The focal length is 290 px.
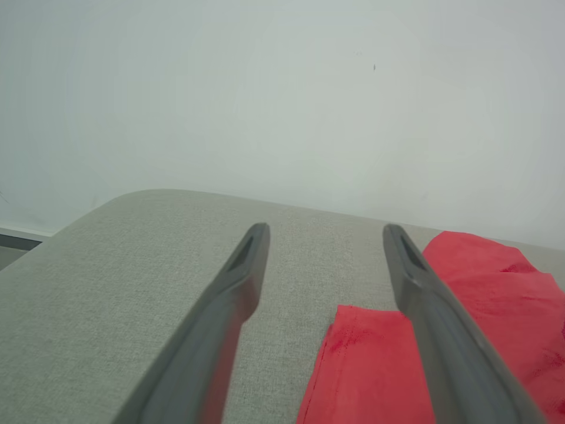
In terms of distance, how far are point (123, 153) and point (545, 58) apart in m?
0.902

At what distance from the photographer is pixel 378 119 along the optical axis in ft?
1.870

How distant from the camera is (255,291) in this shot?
8.8 cm

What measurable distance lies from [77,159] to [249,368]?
0.687 m

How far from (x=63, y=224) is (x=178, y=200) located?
49.2cm

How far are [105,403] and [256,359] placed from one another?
0.343 feet

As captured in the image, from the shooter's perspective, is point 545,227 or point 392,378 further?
point 545,227

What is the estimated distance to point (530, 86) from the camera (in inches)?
19.85

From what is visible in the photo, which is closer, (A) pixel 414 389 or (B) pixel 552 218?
(A) pixel 414 389

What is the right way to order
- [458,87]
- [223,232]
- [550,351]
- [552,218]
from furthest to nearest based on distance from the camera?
[552,218] > [458,87] > [223,232] > [550,351]

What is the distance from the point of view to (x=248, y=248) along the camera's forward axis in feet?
0.311

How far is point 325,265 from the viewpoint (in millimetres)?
334

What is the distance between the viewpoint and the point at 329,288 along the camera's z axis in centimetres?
30.1

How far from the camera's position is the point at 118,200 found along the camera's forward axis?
1.586 ft

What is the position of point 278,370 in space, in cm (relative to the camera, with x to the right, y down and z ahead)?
(-0.3, 12.3, 22.7)

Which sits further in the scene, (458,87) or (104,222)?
(458,87)

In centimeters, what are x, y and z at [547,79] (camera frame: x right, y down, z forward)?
(52.8, -26.6, 49.4)

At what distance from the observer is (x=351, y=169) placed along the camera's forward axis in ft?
2.042

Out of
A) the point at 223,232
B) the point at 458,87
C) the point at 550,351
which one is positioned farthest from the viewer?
the point at 458,87

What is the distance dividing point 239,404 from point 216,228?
0.752 ft

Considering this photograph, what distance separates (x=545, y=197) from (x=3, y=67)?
48.60 inches

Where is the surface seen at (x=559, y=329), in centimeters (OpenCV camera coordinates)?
(22.3, 9.6, 20.2)

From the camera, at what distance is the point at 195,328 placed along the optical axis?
0.069 meters
